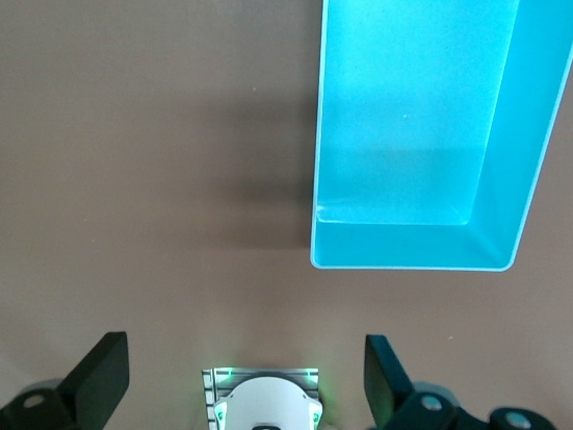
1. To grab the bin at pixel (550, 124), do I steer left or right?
right
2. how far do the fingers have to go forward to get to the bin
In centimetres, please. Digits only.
25.1
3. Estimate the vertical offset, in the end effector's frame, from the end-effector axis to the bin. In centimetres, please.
up 10.6
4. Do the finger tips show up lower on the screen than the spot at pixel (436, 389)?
no
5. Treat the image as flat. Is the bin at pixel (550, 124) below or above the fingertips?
above
